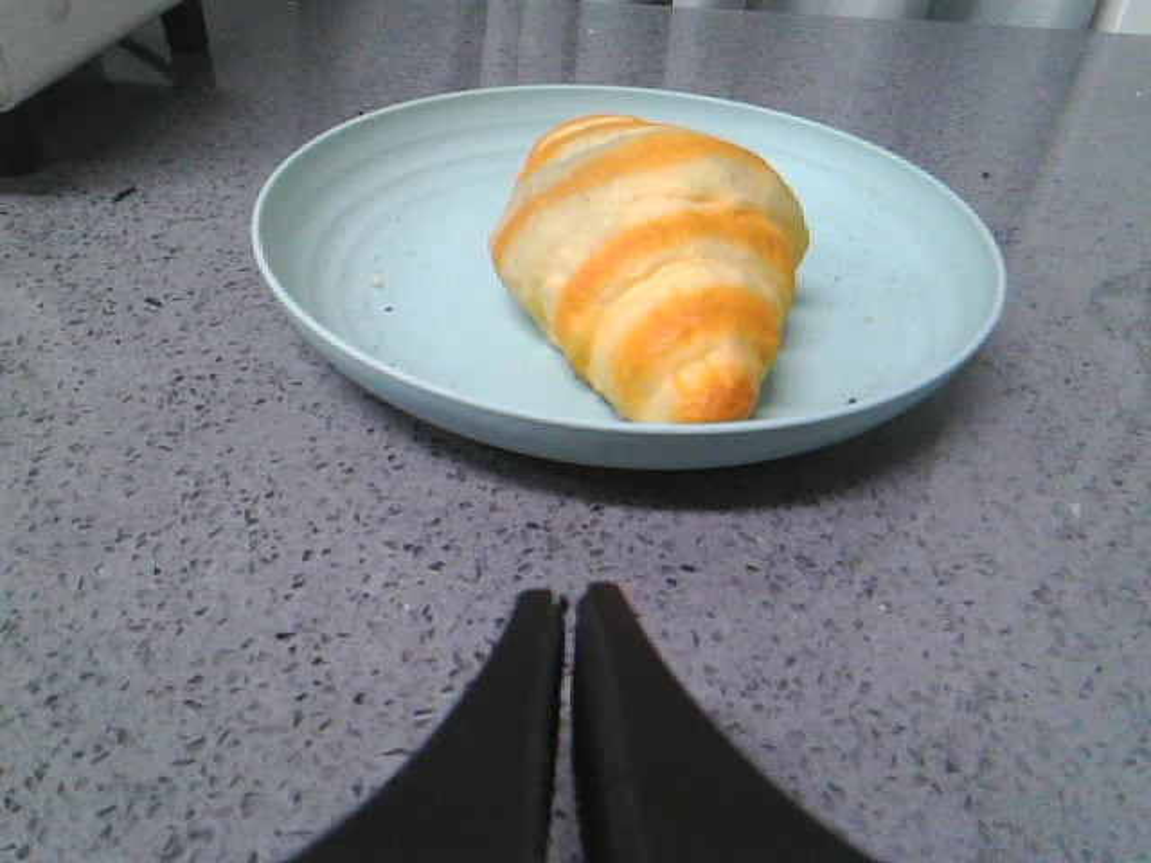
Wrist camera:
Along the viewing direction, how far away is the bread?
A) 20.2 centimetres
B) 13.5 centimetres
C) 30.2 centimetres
A)
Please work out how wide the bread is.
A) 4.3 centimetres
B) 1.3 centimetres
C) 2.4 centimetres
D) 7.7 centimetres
D)
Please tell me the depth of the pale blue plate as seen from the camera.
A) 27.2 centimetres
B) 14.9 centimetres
A)
